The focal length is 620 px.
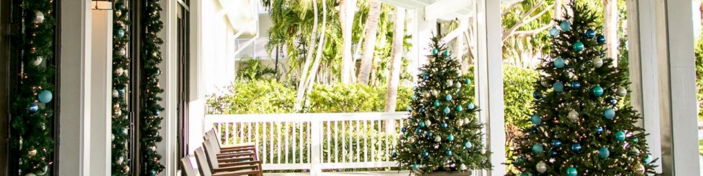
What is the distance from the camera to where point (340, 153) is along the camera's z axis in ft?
28.7

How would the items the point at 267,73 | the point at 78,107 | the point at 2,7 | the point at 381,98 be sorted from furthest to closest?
1. the point at 267,73
2. the point at 381,98
3. the point at 78,107
4. the point at 2,7

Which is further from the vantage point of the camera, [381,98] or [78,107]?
[381,98]

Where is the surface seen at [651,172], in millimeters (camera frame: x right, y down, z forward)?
(1457, 410, 3009)

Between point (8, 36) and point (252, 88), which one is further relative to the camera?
point (252, 88)

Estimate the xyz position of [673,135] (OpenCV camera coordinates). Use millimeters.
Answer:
(1530, 226, 2947)

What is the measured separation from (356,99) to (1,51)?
325 inches

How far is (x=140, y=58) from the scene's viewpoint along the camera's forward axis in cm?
465

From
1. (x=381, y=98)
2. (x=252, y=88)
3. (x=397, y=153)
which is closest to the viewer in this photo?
(x=397, y=153)

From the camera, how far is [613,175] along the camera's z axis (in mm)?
3082

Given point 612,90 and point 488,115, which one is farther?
point 488,115

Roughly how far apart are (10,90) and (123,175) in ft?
4.45

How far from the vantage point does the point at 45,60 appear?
2.93m

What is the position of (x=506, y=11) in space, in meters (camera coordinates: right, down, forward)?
(3.81, -1.88, 15.20)

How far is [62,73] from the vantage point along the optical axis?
120 inches

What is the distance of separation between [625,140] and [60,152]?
2.83m

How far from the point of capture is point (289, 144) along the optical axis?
8.83 m

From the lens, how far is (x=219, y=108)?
8748 millimetres

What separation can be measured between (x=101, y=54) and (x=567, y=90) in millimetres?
2559

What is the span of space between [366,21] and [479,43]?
12.4 meters

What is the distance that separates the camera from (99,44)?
136 inches

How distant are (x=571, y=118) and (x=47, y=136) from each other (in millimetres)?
2525

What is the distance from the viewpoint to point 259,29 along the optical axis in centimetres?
2447
